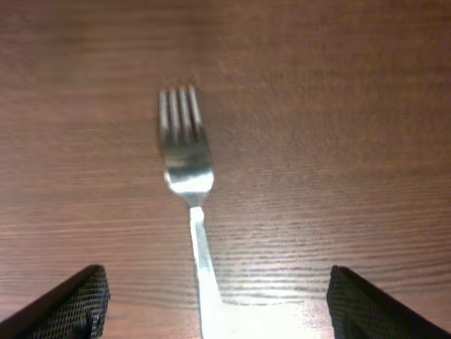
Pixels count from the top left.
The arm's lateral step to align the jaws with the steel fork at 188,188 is 15 millimeters left.
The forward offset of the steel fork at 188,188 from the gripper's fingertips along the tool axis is 84 millimeters.
